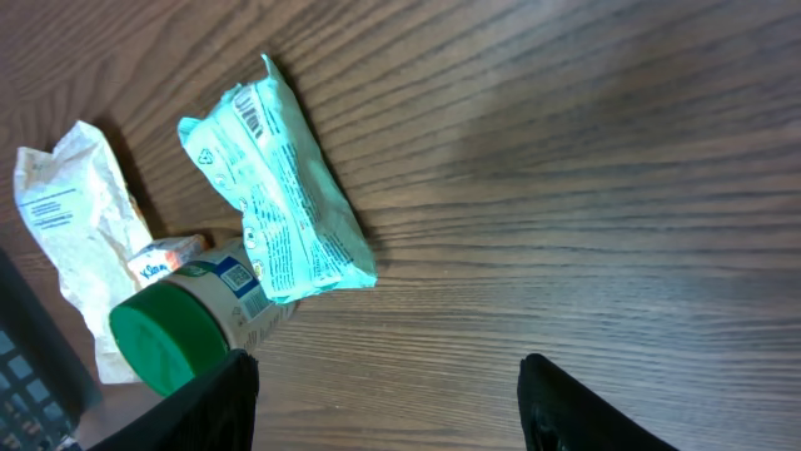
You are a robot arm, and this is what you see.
How far sideways, vertically and forward or back is the barcode at pixel [243, 100] from the tool tip in inches? -> 2.9 to the left; 1.7 up; 5.1 forward
How far sideways, vertically and forward or back is the packet at pixel [252, 148] from the tool tip in inches? -> 2.9 to the left; 0.8 up; 5.1 forward
Along the approach axis only, how far from the fingertips to the green lid at pixel [165, 330] in inches? Just the number. -> 3.3
Left/right offset of the green lid at pixel [165, 330] with respect to the end effector in inches? -> 4.4 to the left
